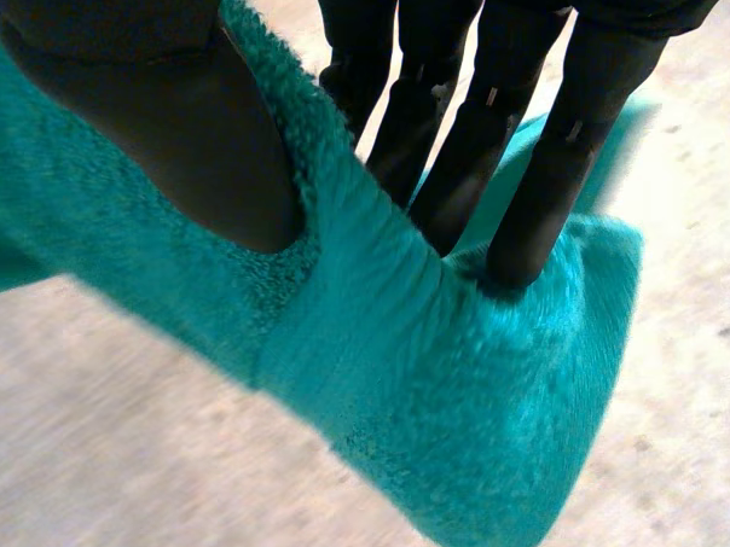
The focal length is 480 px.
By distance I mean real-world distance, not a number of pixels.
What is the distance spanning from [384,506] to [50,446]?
1.147 ft

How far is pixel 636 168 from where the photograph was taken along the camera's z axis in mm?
661

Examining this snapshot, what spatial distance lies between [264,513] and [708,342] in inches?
21.48

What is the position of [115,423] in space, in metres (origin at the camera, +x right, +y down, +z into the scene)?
(-0.263, 0.158, 0.500)

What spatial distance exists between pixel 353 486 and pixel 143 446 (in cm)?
22.2

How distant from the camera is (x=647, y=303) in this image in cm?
58.3

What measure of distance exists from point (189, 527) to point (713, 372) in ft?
1.978

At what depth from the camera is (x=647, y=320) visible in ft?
1.885

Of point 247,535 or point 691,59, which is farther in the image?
point 691,59

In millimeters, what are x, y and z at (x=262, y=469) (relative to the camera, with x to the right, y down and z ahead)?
(-105, 201, 488)

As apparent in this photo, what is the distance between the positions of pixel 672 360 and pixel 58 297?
2.377ft

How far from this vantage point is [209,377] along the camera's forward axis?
0.525 m

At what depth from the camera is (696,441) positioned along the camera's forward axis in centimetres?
51.8

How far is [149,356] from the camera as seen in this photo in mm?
531

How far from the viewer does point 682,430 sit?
1.715 feet

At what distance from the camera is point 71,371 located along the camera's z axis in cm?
52.0

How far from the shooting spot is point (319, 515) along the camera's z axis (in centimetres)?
47.3

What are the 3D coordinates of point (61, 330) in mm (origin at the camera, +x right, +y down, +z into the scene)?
(-345, 64, 538)

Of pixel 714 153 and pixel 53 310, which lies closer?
pixel 53 310

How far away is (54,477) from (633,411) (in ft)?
2.030
